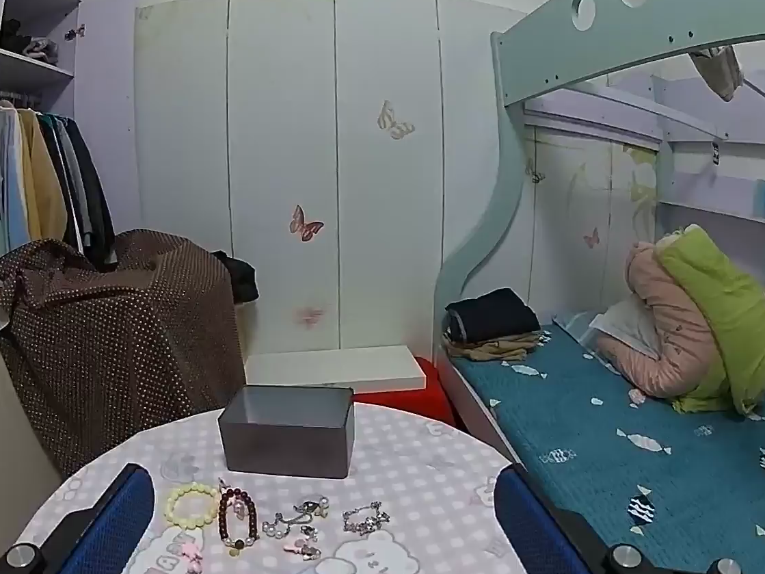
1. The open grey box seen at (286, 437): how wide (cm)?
That'd be about 14.8cm.
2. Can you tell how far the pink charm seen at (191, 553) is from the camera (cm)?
The pink charm seen at (191, 553) sits about 34.5cm away.
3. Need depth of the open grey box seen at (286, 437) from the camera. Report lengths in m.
Its depth is about 0.444m.
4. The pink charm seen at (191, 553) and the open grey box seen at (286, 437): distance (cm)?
It's about 16.0cm.
